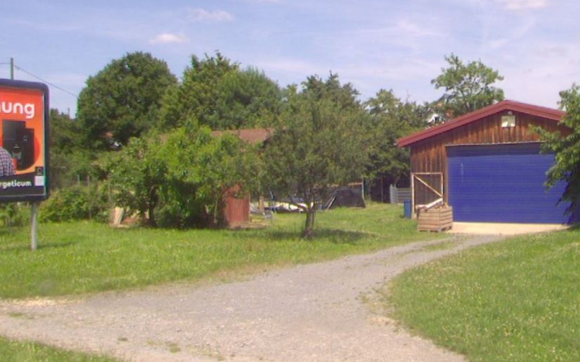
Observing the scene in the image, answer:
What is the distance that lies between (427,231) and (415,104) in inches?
1485

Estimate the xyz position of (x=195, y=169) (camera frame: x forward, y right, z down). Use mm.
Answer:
(23231, -2964, -373)

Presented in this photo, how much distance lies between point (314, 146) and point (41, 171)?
23.1 feet

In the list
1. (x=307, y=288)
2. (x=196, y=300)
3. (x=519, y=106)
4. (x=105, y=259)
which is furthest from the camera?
(x=519, y=106)

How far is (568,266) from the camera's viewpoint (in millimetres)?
12624

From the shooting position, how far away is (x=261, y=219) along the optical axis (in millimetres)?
29381

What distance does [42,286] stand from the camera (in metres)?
13.1

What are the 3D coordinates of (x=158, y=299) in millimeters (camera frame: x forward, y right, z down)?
(12008, -2127, 1902)

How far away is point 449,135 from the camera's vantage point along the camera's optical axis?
96.9ft

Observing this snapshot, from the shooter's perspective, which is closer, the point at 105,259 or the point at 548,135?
the point at 105,259

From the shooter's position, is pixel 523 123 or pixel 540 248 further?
pixel 523 123

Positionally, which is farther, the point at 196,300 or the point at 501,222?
the point at 501,222

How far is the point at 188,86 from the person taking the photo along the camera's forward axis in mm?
56732

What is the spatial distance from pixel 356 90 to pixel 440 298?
5824cm

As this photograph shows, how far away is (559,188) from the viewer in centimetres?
2683

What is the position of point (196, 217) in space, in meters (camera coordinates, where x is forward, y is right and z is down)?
(25.07, -3.16, 1.23)

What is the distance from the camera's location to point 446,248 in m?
19.8

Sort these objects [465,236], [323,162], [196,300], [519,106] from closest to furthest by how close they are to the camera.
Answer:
[196,300] → [323,162] → [465,236] → [519,106]

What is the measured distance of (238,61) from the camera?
59049 millimetres

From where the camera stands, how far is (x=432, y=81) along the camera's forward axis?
6142cm

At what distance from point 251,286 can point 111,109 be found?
170ft

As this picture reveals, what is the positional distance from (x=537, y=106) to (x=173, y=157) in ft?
54.9

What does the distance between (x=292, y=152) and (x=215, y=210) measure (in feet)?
20.8
